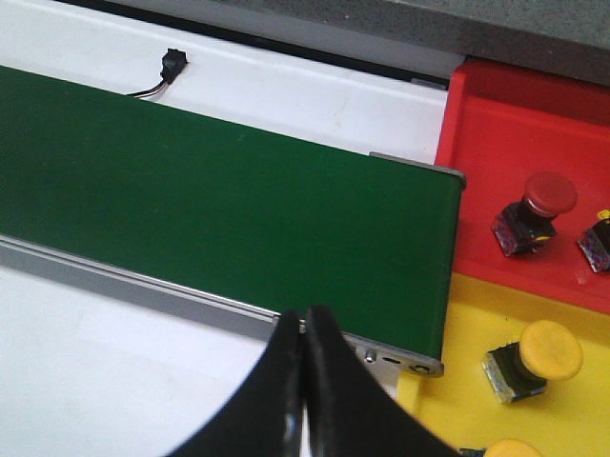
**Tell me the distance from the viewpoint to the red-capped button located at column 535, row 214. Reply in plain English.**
The camera is separated from the red-capped button located at column 535, row 214 by 361 millimetres.

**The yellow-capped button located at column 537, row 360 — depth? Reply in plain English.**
The estimated depth of the yellow-capped button located at column 537, row 360 from the camera is 287 millimetres.

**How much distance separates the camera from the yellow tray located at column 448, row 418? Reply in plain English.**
Relative to the camera, the yellow tray located at column 448, row 418 sits at a depth of 338 millimetres.

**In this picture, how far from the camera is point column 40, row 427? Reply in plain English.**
Looking through the camera, point column 40, row 427 is about 330 millimetres away.

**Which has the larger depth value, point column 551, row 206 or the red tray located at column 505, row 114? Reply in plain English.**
Comparing point column 551, row 206 with the red tray located at column 505, row 114, the object at greater depth is the red tray located at column 505, row 114.

